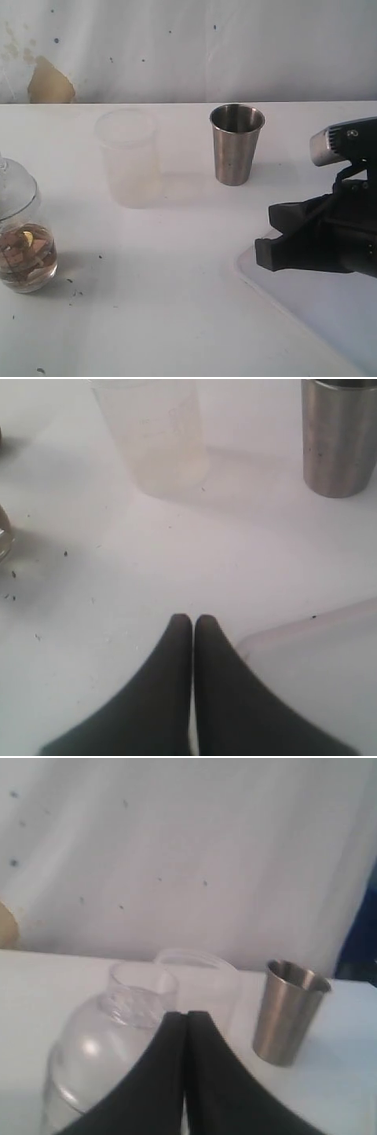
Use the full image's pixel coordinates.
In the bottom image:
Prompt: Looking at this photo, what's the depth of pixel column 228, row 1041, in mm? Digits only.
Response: 562

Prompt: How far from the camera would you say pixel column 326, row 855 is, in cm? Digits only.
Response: 80.8

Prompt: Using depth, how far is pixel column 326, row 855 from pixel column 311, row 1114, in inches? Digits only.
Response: 20.8

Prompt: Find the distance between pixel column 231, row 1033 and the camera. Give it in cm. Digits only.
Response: 58.6

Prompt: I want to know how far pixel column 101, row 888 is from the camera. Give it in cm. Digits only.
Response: 66.6

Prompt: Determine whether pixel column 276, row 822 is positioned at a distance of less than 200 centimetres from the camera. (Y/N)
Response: Y

